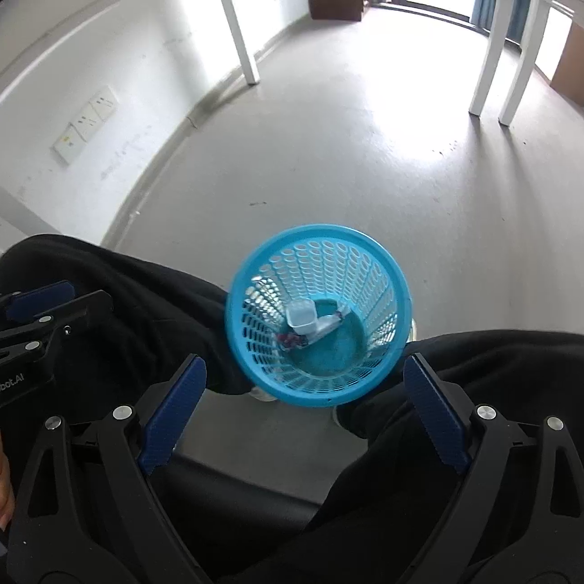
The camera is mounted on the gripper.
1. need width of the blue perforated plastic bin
26.4 cm
